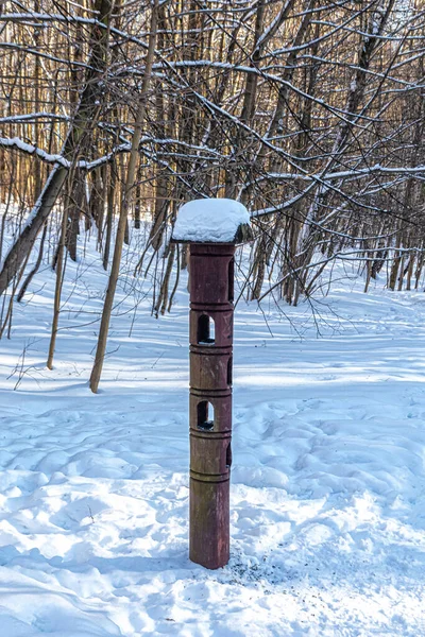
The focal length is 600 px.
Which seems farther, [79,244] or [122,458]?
[79,244]

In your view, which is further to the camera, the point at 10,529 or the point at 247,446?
the point at 247,446

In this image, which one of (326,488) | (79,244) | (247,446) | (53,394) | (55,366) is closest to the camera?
(326,488)

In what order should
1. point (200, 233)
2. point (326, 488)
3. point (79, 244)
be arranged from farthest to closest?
point (79, 244) → point (326, 488) → point (200, 233)

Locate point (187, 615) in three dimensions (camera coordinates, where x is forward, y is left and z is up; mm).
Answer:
(2248, 93, -1112)

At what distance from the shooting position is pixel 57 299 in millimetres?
5781

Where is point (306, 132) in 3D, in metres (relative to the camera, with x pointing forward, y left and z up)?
(4.60, -0.72, 1.43)

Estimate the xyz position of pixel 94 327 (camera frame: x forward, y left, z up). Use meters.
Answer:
(9.03, 1.78, -0.14)

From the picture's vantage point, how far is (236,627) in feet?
7.09

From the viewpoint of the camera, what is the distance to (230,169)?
4.88m

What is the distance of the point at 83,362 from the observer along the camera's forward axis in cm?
655

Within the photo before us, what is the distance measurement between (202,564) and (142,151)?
12.6ft

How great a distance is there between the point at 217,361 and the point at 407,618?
124cm

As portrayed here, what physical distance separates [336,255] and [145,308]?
3.80 m

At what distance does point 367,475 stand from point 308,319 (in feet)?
24.7

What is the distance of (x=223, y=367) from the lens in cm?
258

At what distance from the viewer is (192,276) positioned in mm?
2568

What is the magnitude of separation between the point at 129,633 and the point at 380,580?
3.68 ft

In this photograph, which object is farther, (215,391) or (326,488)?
(326,488)

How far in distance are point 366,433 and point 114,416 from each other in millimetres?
1927

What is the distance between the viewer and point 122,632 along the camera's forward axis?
6.88ft

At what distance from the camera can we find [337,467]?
369 cm

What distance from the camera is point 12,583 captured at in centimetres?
223
